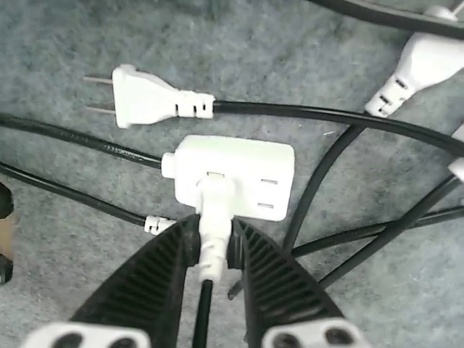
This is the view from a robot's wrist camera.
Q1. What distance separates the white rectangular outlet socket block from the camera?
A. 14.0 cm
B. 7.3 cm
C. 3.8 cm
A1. A

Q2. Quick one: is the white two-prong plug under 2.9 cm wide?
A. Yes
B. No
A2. A

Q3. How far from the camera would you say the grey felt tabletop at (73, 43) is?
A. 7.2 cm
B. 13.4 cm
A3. B

